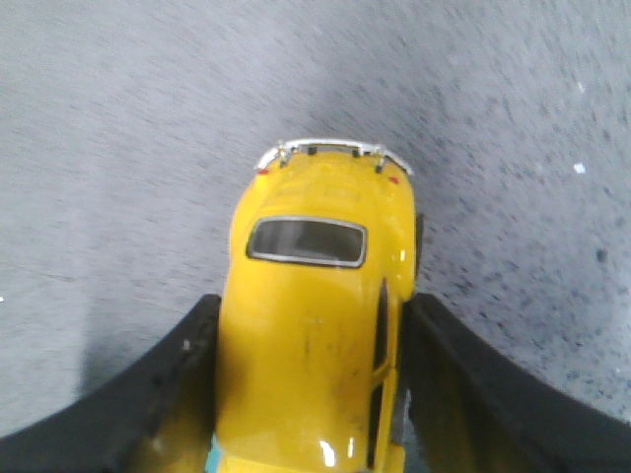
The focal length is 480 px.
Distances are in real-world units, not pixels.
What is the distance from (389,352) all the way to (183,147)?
0.189m

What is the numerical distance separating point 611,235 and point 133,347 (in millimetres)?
232

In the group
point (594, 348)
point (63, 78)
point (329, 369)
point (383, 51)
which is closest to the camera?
point (329, 369)

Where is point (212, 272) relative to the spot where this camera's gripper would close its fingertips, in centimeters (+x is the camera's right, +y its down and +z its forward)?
(-5.2, -0.5, 12.9)

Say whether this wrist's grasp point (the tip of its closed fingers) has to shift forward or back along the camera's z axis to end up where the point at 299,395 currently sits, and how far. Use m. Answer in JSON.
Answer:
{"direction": "back", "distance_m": 0.025}

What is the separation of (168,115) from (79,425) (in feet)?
0.718

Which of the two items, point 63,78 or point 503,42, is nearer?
point 503,42

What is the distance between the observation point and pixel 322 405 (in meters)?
0.092

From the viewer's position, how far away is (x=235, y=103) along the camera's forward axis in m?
0.243

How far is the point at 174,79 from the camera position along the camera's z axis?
259 millimetres

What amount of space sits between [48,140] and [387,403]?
0.909 ft

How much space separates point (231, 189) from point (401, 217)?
0.479 ft

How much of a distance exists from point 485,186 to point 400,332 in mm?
110

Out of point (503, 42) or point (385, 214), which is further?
point (503, 42)

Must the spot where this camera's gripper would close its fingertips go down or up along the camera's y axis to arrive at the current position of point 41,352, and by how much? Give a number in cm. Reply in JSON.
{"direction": "down", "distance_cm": 4.7}

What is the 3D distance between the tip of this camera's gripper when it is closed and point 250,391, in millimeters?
27

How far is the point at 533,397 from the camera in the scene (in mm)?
70

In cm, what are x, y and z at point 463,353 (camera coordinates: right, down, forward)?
(2.6, 2.4, 8.5)

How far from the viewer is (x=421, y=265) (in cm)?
20.4

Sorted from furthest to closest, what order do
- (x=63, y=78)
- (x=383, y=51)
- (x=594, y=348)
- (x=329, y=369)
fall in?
(x=63, y=78)
(x=383, y=51)
(x=594, y=348)
(x=329, y=369)

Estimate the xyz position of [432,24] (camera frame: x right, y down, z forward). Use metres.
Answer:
(0.049, -0.081, 0.206)

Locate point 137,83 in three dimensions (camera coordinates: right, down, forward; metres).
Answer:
(-0.098, -0.073, 0.269)

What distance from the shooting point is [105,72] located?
0.913 feet

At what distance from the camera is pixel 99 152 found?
27.8cm

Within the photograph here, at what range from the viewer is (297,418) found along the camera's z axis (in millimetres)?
91

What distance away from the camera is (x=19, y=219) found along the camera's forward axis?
30.4 cm
